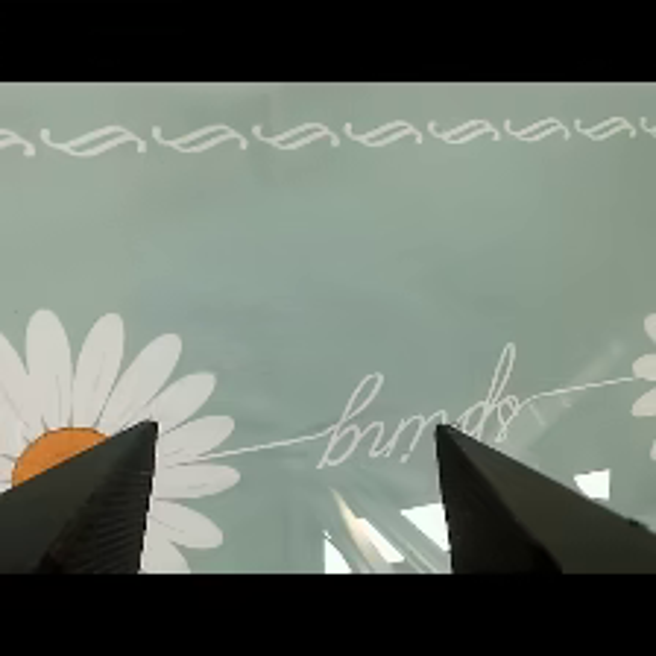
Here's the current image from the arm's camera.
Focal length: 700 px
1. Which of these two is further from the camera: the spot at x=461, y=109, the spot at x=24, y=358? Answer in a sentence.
Comparing the spot at x=24, y=358 and the spot at x=461, y=109, the more distant object is the spot at x=461, y=109.
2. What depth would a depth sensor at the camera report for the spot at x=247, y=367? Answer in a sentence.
The estimated depth of the spot at x=247, y=367 from the camera is 26.3 cm.
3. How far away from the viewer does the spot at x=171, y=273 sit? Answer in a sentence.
The image puts the spot at x=171, y=273 at a depth of 24.6 cm.
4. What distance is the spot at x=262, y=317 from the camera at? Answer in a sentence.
The camera is separated from the spot at x=262, y=317 by 26.2 cm.
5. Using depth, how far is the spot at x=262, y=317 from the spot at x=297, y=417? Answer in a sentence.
A string stretched from the spot at x=262, y=317 to the spot at x=297, y=417 would measure 4.3 cm.
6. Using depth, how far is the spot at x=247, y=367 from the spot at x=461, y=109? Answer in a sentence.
The straight-line distance between the spot at x=247, y=367 and the spot at x=461, y=109 is 13.0 cm.
